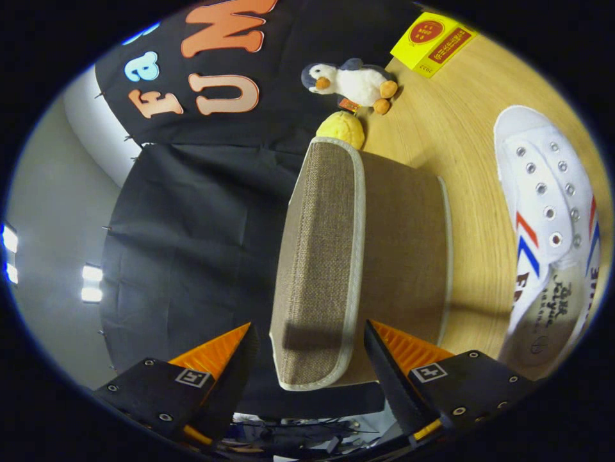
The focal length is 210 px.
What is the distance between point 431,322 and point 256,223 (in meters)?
0.952

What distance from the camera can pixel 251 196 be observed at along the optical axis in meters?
1.046

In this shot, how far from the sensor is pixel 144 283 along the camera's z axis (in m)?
0.849

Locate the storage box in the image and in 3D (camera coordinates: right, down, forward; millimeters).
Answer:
(398, 256), at (82, 26, 177)

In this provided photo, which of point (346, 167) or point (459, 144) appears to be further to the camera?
point (459, 144)

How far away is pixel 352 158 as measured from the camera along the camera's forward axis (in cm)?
16.8

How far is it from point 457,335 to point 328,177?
228 millimetres

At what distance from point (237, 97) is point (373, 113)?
22.85 inches

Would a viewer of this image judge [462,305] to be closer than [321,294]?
No

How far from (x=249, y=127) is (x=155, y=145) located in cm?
68.0

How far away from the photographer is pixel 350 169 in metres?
0.165

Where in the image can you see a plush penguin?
(353, 82)

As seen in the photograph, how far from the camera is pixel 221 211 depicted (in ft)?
3.301

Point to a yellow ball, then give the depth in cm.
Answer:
[344,129], 46.0 cm

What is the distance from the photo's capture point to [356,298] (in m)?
0.142

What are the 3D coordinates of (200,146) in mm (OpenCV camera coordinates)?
(-615, -566, 1015)

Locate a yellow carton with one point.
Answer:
(433,42)

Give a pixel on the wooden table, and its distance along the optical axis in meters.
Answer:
(455,129), 0.199 meters

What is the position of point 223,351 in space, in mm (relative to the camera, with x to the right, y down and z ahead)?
(-48, 77, 93)

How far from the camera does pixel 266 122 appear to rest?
88.4 cm

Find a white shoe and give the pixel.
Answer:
[551,231]

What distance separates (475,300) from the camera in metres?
0.151
